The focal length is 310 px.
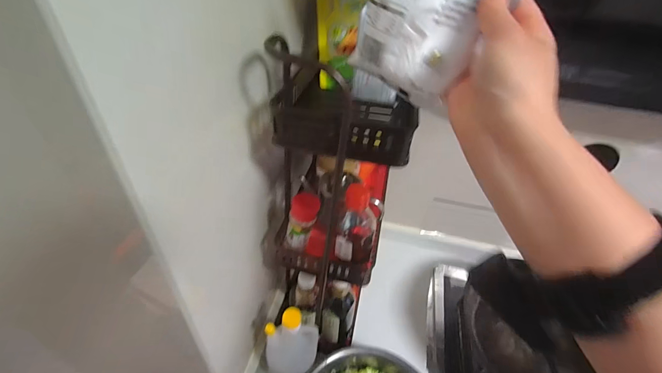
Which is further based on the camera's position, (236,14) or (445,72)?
(236,14)

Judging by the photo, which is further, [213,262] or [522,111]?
[213,262]

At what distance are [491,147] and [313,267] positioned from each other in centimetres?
33.8

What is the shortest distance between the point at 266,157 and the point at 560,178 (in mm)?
370

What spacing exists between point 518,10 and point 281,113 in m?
0.238

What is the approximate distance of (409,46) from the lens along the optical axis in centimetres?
25.1

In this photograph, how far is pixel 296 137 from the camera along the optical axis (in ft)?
1.239

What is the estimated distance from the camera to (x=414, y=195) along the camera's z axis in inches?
35.40

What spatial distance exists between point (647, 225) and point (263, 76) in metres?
0.377

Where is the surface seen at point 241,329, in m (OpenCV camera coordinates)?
(-0.153, 0.245, 0.525)

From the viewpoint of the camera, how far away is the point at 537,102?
0.608 ft

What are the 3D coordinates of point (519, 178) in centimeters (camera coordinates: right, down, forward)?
(11.6, -0.5, 18.9)

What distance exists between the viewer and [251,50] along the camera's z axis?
0.350 m

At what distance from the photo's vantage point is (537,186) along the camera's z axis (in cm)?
18.2

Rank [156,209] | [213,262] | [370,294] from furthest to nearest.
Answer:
1. [370,294]
2. [213,262]
3. [156,209]

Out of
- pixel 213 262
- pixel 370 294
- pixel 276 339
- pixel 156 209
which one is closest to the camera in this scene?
pixel 156 209

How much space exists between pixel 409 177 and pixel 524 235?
707 mm

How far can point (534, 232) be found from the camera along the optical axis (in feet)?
0.615

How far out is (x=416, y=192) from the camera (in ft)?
2.933

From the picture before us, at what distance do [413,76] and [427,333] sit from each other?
65.6 cm

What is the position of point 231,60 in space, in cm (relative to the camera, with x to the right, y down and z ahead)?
(-10.5, -13.3, 32.6)

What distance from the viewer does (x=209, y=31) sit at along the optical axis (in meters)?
0.290
